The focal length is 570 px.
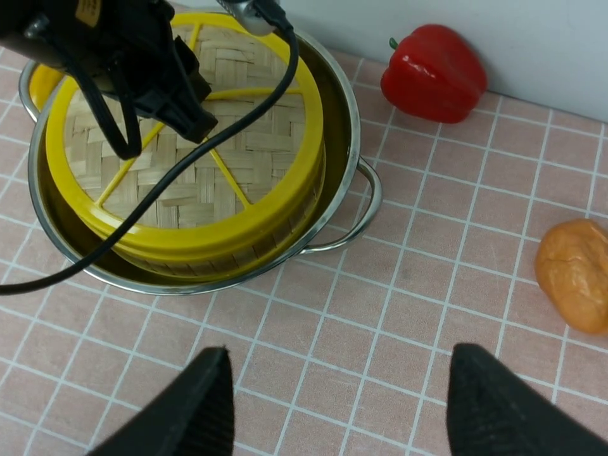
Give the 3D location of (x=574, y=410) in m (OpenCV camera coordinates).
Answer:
(0.209, 0.141, 0.439)

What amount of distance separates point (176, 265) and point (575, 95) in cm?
39.3

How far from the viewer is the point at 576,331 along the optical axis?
0.46 metres

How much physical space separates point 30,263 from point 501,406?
1.752 feet

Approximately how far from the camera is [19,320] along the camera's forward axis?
0.52 m

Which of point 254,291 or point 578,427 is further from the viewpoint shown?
point 254,291

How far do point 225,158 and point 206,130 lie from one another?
0.222 feet

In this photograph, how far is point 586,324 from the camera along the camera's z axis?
0.42 m

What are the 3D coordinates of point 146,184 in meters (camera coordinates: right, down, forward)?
(-0.121, -0.033, 0.448)

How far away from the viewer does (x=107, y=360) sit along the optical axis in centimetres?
49.5

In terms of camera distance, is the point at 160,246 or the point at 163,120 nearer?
the point at 163,120

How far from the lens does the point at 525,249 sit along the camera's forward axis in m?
0.50

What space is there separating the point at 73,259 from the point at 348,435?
255mm

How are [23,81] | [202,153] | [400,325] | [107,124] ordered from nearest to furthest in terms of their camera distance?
[107,124] → [202,153] → [400,325] → [23,81]

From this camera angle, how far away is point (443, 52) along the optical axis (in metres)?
0.51

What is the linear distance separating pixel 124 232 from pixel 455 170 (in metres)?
0.30

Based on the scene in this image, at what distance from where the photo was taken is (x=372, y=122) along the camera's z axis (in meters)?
0.57

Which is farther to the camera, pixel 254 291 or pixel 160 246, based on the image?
pixel 254 291

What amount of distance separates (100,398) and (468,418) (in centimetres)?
44.3

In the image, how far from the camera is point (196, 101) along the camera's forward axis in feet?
1.23

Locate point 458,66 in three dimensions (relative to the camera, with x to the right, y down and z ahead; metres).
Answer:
(0.138, -0.144, 0.512)

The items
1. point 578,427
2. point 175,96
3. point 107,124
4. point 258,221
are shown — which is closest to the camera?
point 578,427

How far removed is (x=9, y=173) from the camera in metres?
0.58
